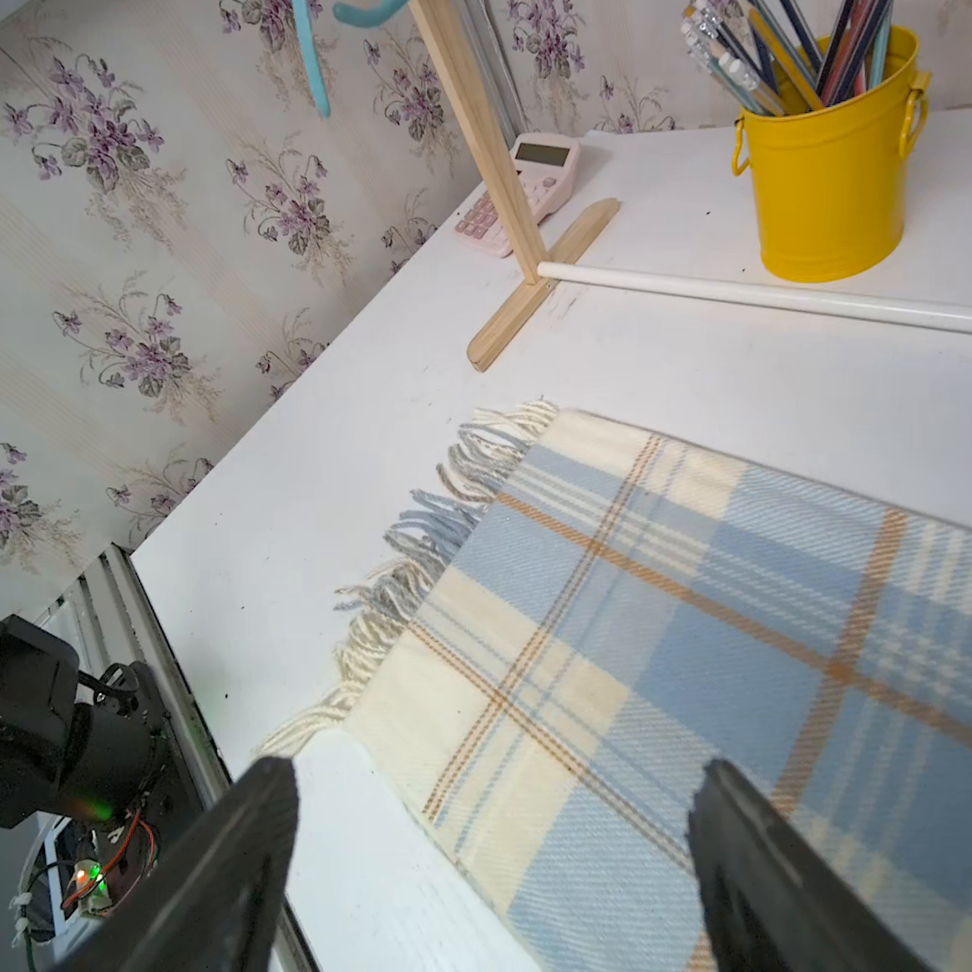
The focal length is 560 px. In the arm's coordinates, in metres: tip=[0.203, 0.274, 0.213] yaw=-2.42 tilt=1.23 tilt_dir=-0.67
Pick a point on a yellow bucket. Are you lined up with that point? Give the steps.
Yellow bucket: at (828, 159)
Going straight down, the gripper lands at: (696, 916)
Error right in the image ≈ 0.172 m
Error up in the image ≈ 0.336 m
Image right, in the arm's axes = (cos(yaw), sin(yaw)) = (cos(-2.42), sin(-2.42)) = (-0.751, -0.661)
Image up, in the arm's axes = (-sin(yaw), cos(yaw)) = (0.661, -0.751)
Move = error right × image right + error up × image up = 0.172 × (-0.751, -0.661) + 0.336 × (0.661, -0.751) = (0.093, -0.366) m
Target = tip + move = (0.203, 0.274) + (0.093, -0.366) = (0.296, -0.092) m
Distance to move = √(0.093² + (-0.366)²) = 0.378 m
Lined up (within 0.02 m)? 0.378 ≥ 0.02, so no
